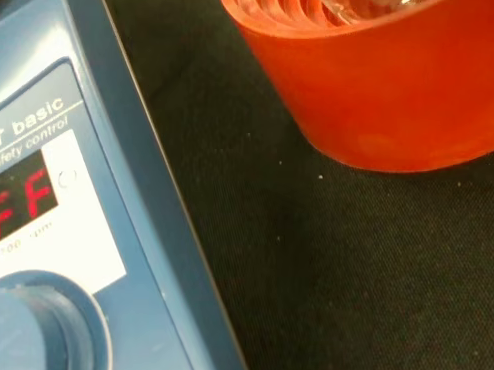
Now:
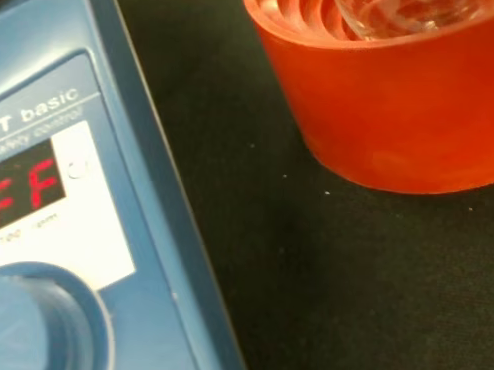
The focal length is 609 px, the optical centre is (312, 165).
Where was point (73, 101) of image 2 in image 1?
[59, 111]
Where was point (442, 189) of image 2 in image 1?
[431, 166]
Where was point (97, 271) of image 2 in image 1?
[91, 275]
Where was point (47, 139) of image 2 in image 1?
[37, 150]
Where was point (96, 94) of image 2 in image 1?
[80, 102]
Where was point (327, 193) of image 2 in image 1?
[321, 177]
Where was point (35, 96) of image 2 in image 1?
[24, 108]
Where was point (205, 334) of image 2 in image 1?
[195, 330]
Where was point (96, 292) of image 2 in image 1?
[92, 296]
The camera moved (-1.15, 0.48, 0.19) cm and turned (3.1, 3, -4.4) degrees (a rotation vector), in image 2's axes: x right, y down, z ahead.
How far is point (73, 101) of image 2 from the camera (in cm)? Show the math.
Match in image 1: (59, 111)
Lens distortion: small
Without the rotation = (59, 111) rotated by (-3.1, -3, 4.4) degrees = (26, 122)
Shift in x = 26 − 73 = -47 px
Pixels from centre = 26 − 312 = -286 px
Depth = (focal length × move right − pixels from centre × move ahead) / shift = (609 × (-1.15) − (-286) × 0.19) / (-47) = (-700.35 − (-54.34)) / (-47) = -646.01 / (-47) = 13.7 cm
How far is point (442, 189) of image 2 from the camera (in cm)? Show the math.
Match in image 1: (431, 166)
Lens distortion: small
Without the rotation = (431, 166) rotated by (-3.1, -3, 4.4) degrees = (397, 207)
Shift in x = 397 − 442 = -45 px
Pixels from centre = 397 − 312 = 85 px
Depth = (focal length × move right − pixels from centre × move ahead) / shift = (609 × (-1.15) − 85 × 0.19) / (-45) = (-700.35 − 16.15) / (-45) = -716.5 / (-45) = 15.9 cm
